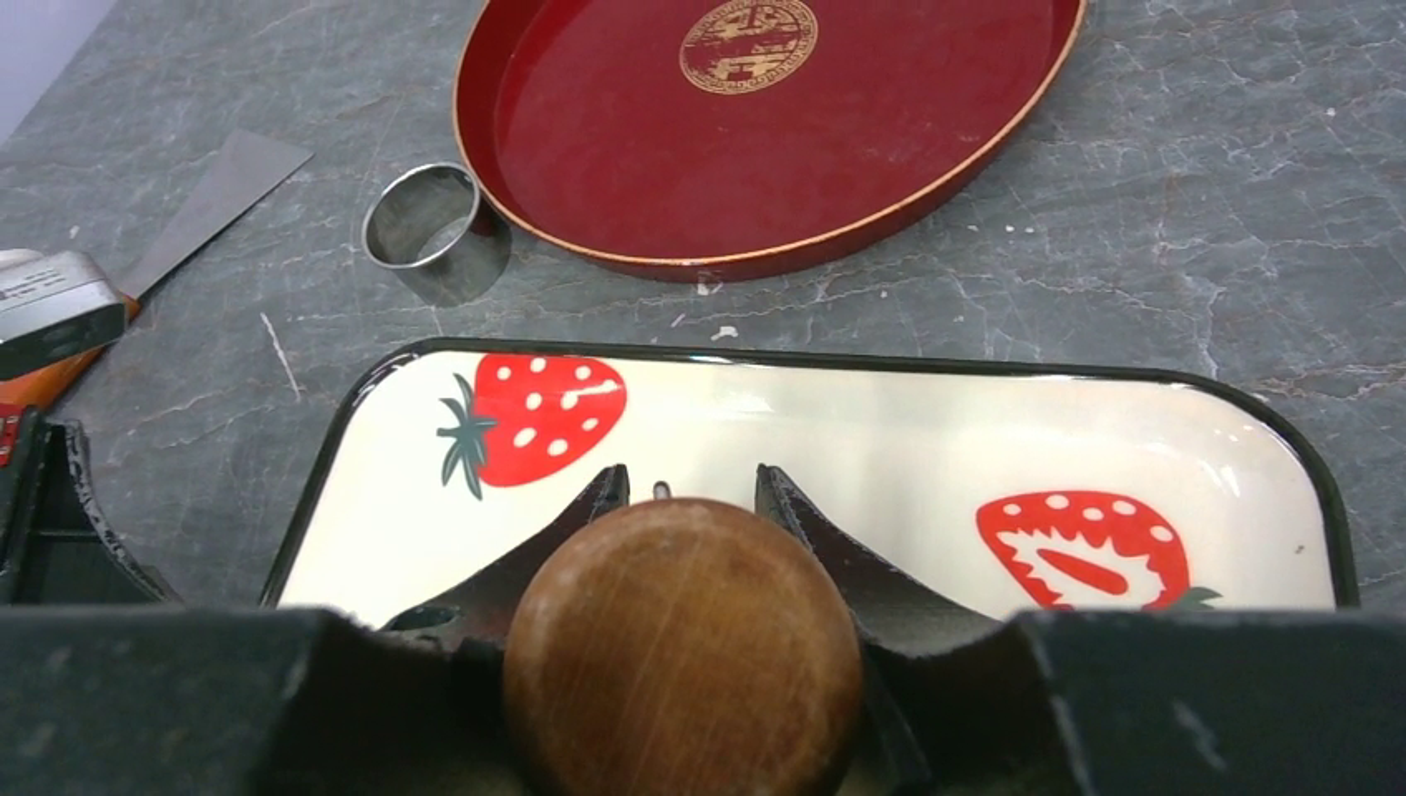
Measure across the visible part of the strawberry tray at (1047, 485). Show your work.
Real size ~ 35.3 cm
Opposite edges: (309, 483), (1329, 472)
Size in pixels = sqrt((1329 - 309)**2 + (483 - 472)**2) = 1020 px
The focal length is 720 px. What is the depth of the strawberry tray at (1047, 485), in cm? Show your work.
Depth = focal length * real size / size in pixels = 720 * 35.3 / 1020 = 24.9 cm
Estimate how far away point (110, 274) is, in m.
0.427
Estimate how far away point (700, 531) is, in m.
0.075
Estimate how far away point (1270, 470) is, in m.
0.207
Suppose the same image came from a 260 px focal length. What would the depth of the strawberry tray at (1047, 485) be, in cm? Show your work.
Depth = focal length * real size / size in pixels = 260 * 35.3 / 1020 = 9.0 cm
